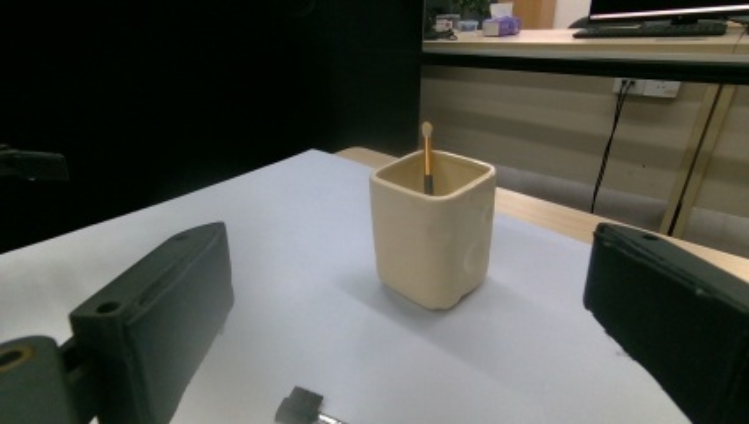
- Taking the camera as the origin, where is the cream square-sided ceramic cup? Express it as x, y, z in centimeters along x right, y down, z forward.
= 4.4, 1.6, 28.0
